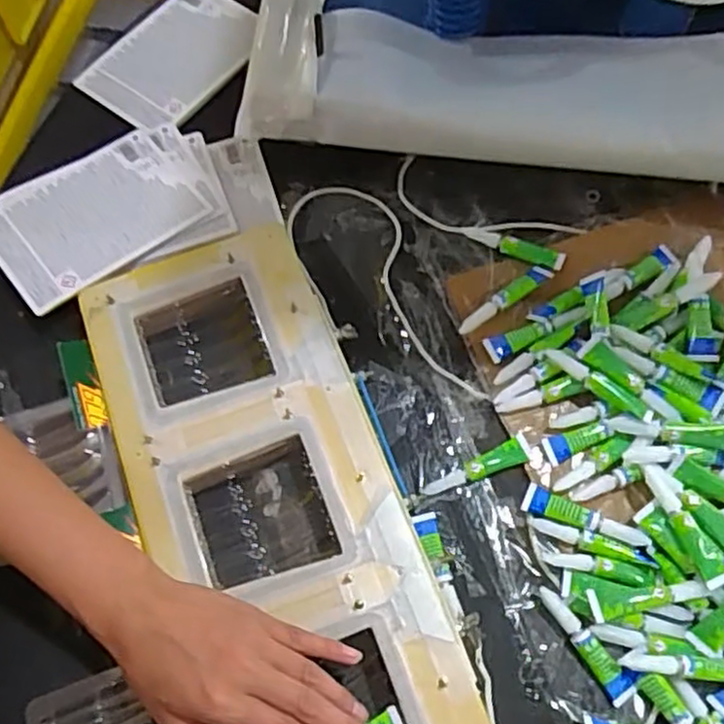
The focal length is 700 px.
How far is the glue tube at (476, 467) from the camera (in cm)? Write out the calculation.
Endpoints: (425, 496), (528, 444)
True size ≈ 8.2 cm
Size in the image = sqrt((528 - 425)^2 + (496 - 444)^2) = 115 px
Distance from the camera = focal length * true size / size in the image = 700 * 8.2 / 115 = 49.9 cm
